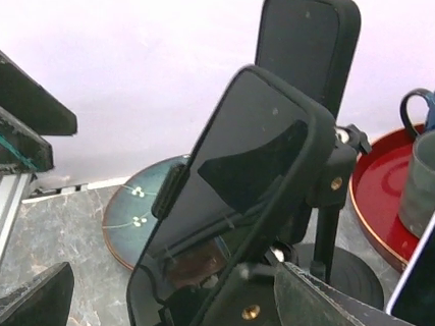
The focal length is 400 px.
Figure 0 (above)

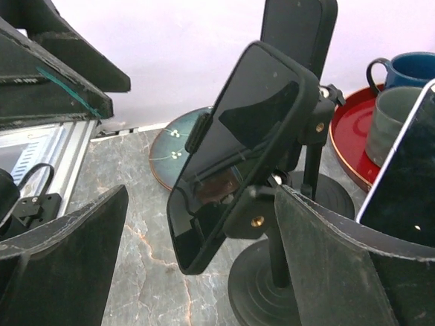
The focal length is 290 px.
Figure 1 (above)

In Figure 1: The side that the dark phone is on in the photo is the right.
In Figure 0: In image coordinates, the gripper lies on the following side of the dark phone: left.
